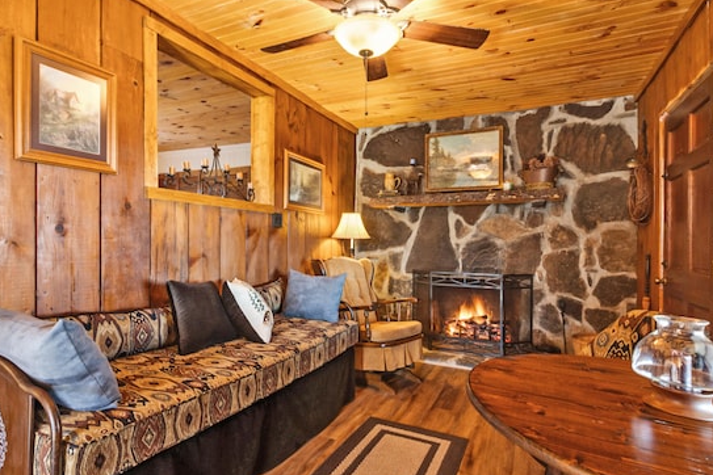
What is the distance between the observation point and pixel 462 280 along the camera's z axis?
4094 mm

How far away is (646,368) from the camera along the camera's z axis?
3.48 ft

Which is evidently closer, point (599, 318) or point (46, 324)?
point (46, 324)

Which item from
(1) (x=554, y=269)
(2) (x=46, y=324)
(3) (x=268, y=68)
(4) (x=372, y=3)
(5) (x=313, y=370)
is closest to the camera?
(2) (x=46, y=324)

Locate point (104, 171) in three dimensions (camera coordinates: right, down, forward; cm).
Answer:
(-134, -35, 202)

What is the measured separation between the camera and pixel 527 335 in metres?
3.95

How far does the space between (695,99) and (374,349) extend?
2605 millimetres

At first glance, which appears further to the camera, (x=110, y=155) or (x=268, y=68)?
(x=268, y=68)

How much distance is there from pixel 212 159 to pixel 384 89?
3.52 meters

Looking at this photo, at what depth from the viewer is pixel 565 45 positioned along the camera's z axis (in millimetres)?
2750

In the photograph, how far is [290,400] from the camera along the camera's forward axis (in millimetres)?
2209

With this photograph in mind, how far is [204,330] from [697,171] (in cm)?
300

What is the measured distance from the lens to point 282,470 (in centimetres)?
201

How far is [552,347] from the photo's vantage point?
386 cm

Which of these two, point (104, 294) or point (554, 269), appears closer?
point (104, 294)

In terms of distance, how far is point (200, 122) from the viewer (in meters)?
4.63

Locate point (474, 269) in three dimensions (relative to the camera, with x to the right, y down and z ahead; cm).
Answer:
(126, 35, 414)

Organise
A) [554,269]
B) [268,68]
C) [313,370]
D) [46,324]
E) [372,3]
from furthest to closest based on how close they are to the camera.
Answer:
1. [554,269]
2. [268,68]
3. [313,370]
4. [372,3]
5. [46,324]

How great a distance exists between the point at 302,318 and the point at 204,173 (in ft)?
4.90

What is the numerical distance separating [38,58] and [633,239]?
14.7ft

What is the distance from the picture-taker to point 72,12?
1896 mm

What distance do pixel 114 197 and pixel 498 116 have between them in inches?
144

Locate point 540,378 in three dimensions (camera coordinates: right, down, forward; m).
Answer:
(0.58, 0.45, 1.23)
